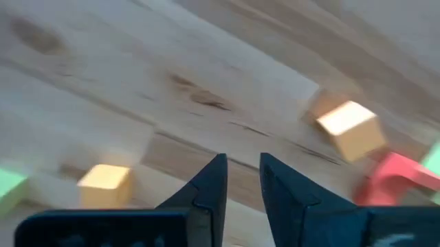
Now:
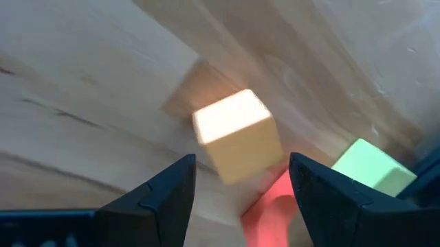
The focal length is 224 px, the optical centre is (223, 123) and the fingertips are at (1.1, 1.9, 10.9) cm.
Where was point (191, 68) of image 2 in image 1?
[315, 94]
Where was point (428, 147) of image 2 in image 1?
out of view
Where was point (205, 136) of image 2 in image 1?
[332, 130]
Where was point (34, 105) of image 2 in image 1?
[234, 124]
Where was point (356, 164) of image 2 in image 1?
out of view
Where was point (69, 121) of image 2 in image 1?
[249, 132]
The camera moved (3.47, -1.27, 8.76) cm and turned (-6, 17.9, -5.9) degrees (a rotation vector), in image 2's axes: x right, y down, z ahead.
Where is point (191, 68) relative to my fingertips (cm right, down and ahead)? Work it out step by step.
Match in image 1: (315, 94)
Lens distortion: small
With the camera's turn undone = (315, 94) rotated by (6, -17.9, 5.9) degrees = (245, 78)
Parallax in x = 245 - 191 = 54 px
Pixels from centre = 245 - 223 = 22 px
Depth = (focal length * move right - pixels from centre * move ahead) / parallax = (224 * 3.47 - 22 * 8.76) / 54 = (777.28 - 192.72) / 54 = 584.56 / 54 = 10.8 cm
Right of the camera = (x - centre x) * depth / focal length = (191 - 223) * 10.8 / 224 = -1.5 cm
Down from the camera = (y - centre y) * depth / focal length = (68 - 123) * 10.8 / 224 = -2.7 cm
From the fingertips = (right, down, depth) - fingertips = (-1.5, -2.7, 10.8) - (1.1, 1.9, 10.9) = (-2.6, -4.6, -0.1) cm
Is that point where the fingertips would close? no
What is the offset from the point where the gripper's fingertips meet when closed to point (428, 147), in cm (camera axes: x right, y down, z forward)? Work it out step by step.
Match in image 1: out of view, so can't triangulate
Depth by eye ≈ 18.2 cm
Right of the camera ≈ 16.9 cm
Down from the camera ≈ 1.9 cm
From the fingertips = (right, down, depth) - fingertips = (16.9, 1.9, 18.2) - (1.1, 1.9, 10.9) = (15.8, 0.0, 7.3) cm
Is that point where the fingertips would close? no
